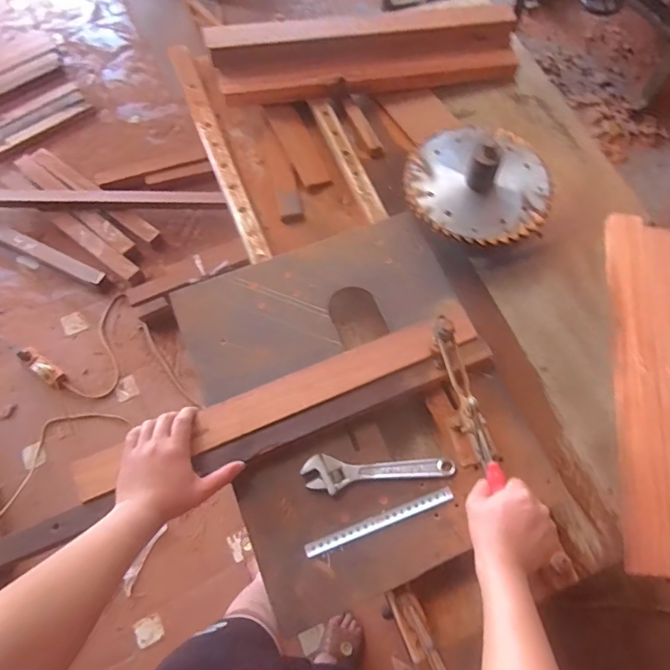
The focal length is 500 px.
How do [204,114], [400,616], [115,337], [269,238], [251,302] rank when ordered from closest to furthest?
[400,616] < [251,302] < [269,238] < [204,114] < [115,337]

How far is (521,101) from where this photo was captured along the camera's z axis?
0.985 metres

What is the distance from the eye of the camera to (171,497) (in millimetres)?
593

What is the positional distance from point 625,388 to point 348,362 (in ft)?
1.383

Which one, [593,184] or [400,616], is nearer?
[400,616]

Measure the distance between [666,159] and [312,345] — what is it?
2.183m

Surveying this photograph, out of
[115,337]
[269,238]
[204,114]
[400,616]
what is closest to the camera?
[400,616]

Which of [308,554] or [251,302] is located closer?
[308,554]

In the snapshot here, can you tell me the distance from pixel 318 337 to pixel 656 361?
518 millimetres

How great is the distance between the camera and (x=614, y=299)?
0.796 metres

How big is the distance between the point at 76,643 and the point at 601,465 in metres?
0.671

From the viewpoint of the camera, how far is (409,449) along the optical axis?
0.709 meters

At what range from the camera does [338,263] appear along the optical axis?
78.3cm

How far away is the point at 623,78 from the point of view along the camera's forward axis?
2150 millimetres

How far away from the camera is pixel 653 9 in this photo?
1.965 m

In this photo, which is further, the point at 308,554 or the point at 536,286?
the point at 536,286

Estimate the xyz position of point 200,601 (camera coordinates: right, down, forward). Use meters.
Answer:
(-0.367, 0.746, 1.396)

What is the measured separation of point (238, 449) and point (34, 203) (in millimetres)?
1700

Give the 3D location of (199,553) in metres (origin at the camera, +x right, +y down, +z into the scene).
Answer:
(-0.384, 0.637, 1.455)

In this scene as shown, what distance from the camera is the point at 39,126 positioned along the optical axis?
7.084ft

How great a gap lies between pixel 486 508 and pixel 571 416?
29.5cm

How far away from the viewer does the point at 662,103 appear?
82.17 inches

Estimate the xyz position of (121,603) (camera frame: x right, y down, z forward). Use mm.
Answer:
(-584, 750, 1411)
